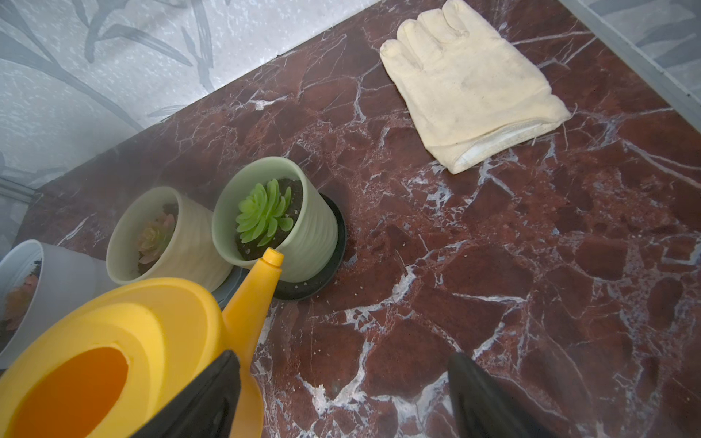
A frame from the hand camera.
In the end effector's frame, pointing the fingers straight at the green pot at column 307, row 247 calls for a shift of 1.3 inches left and 1.4 inches down.
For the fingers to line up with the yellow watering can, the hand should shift 4.7 inches left.
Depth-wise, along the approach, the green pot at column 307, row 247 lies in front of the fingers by 5.1 inches.
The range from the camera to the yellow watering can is 4.9 inches.
